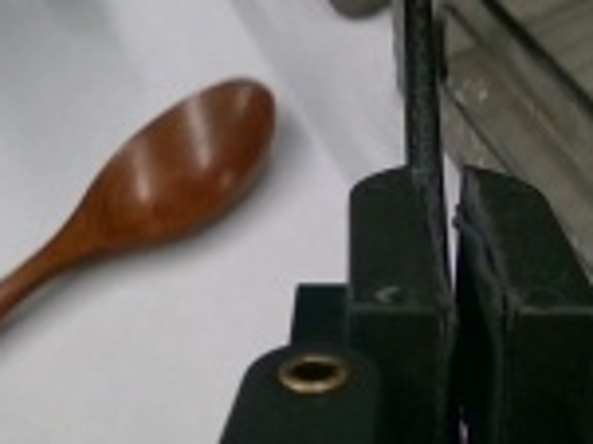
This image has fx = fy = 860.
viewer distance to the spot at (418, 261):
7.9 cm
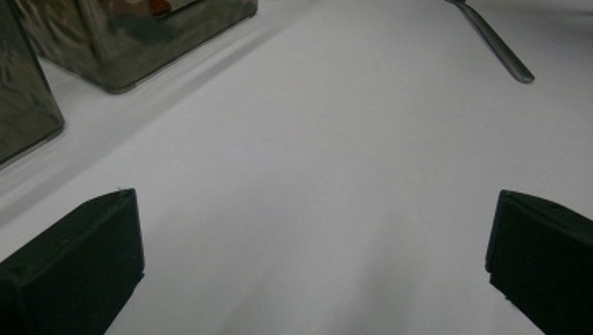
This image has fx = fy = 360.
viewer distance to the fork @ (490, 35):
30.2 cm
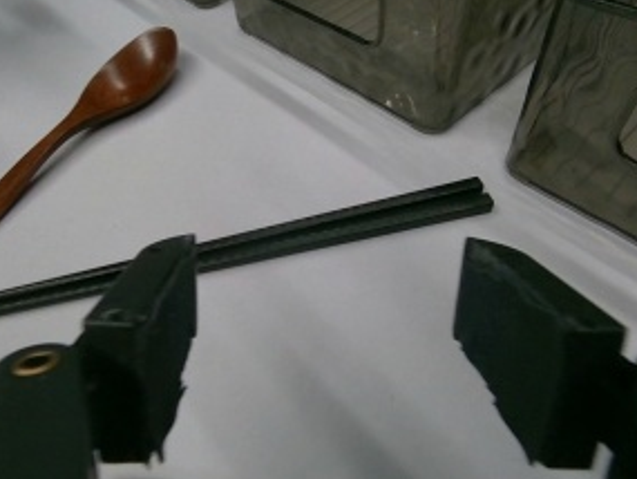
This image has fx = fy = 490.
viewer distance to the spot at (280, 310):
17.4 cm
